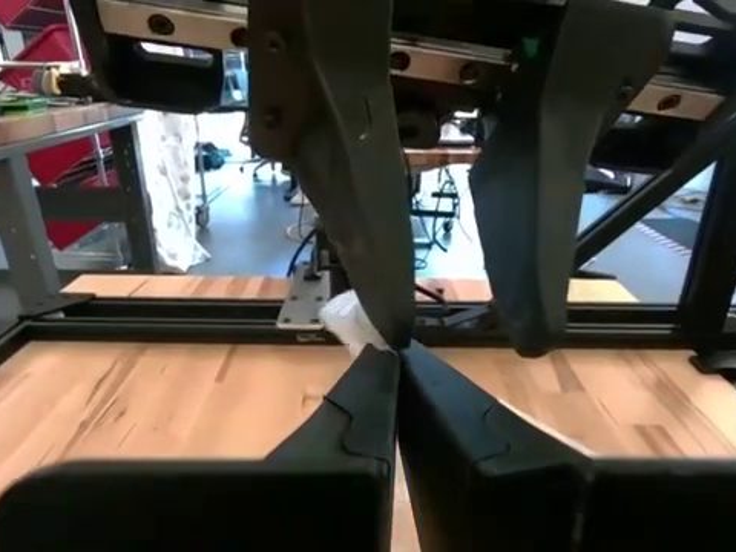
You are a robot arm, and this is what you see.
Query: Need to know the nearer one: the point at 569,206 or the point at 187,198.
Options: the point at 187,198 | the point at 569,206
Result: the point at 569,206
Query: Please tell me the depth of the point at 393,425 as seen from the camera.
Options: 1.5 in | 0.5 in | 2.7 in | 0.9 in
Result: 2.7 in
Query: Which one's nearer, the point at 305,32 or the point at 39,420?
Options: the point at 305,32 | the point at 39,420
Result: the point at 305,32
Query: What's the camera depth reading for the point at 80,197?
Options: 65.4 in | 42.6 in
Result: 65.4 in
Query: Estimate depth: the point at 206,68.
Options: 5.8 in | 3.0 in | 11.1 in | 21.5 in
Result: 5.8 in
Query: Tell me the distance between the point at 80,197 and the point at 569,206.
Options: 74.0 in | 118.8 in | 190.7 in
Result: 74.0 in
